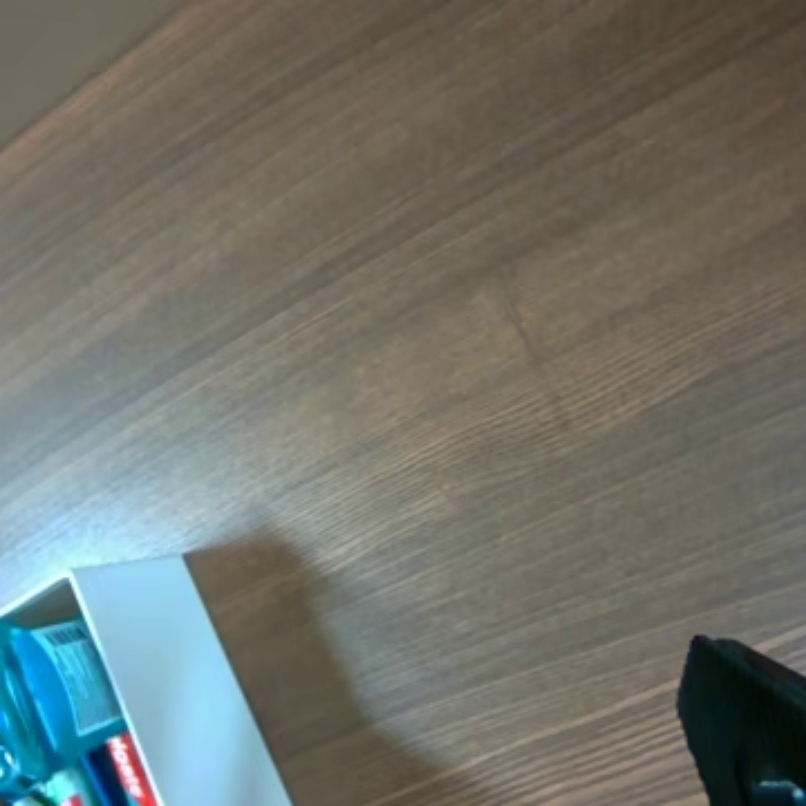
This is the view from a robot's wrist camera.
1. How far forward along the gripper's pointing direction does the blue bottle at (x=52, y=719) sit relative to the gripper's fingertips?
17.0 cm
2. How far sideways must you move the gripper to be aligned with the blue bottle at (x=52, y=719)?
left: 14.0 cm
3. how far is the blue bottle at (x=52, y=719) off the gripper line vertically in the hand cam
down: 20.2 cm
